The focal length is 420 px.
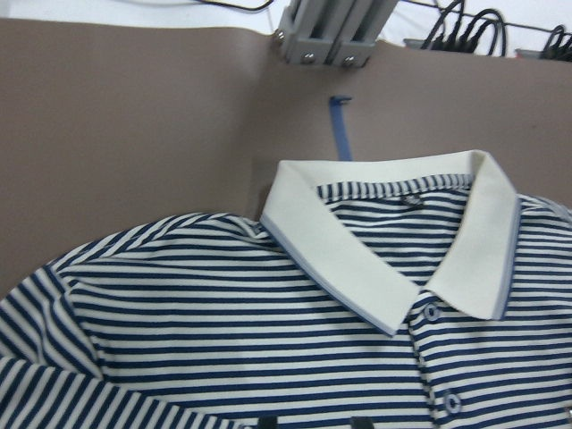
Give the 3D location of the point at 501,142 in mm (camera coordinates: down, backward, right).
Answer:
(-60, -336, 174)

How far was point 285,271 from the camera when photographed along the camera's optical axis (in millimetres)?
235

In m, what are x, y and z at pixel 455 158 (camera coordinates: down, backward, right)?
(-0.043, -0.303, 0.123)

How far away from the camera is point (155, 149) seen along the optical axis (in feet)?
0.817

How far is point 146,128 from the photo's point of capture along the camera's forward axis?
9.98 inches

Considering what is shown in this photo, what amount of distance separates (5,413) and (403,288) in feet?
0.675

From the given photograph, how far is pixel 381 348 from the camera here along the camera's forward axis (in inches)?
9.19

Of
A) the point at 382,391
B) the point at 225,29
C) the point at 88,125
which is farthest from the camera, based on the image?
the point at 225,29

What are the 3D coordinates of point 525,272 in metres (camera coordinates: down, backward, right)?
(0.038, -0.283, 0.163)

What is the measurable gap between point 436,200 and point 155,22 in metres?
0.337

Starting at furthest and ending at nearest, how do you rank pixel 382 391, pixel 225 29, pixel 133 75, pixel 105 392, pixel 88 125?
1. pixel 225 29
2. pixel 133 75
3. pixel 88 125
4. pixel 382 391
5. pixel 105 392

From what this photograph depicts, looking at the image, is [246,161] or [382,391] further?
[246,161]

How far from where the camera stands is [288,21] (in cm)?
28.7

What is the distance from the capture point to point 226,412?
199 mm

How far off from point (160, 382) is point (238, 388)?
0.037 meters

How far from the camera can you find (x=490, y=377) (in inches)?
9.48

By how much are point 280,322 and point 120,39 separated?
0.211 meters

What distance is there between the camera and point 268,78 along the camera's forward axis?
0.295m

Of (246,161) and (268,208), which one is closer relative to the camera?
(268,208)

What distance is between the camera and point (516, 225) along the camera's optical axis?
11.25 inches

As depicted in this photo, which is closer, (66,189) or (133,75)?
(66,189)

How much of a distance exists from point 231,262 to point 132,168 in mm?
80

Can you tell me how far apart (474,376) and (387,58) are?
24.3 cm
